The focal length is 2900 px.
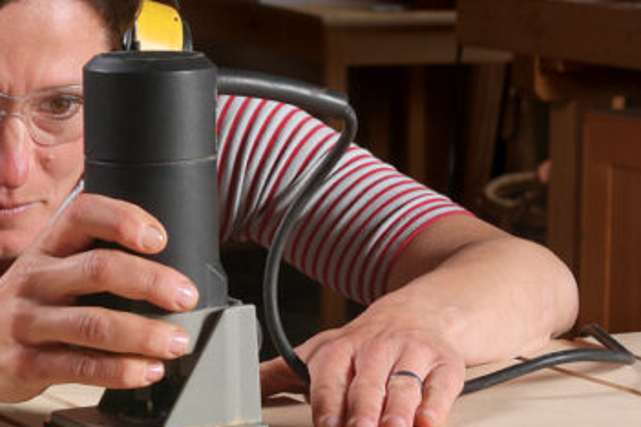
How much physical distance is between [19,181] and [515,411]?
0.51 metres

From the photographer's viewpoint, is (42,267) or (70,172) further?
(70,172)

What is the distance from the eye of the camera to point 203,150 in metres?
1.64

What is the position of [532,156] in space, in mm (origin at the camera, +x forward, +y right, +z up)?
(8286, 603, 164)

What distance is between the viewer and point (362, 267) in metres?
2.54

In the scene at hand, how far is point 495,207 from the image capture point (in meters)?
6.88

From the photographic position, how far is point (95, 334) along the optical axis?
5.32 feet

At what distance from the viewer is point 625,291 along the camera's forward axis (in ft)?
13.1

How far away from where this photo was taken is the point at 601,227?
4.05 metres

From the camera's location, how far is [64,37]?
7.10ft

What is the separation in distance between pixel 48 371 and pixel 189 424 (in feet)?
0.36

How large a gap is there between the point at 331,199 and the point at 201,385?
37.1 inches

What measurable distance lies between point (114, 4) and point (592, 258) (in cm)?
193

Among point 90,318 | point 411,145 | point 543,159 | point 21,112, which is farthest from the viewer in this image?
point 543,159

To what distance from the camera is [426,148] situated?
24.4 feet

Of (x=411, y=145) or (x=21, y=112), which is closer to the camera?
(x=21, y=112)

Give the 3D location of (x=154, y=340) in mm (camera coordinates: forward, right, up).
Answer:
(1612, -92, -71)

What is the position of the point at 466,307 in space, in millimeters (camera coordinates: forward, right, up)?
(2060, 103, -67)

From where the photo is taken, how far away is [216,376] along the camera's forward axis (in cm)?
165

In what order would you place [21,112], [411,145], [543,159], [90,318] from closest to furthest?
[90,318], [21,112], [411,145], [543,159]

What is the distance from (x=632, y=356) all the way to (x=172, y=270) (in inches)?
20.7

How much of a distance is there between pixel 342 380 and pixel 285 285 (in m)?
5.92

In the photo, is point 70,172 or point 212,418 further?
point 70,172
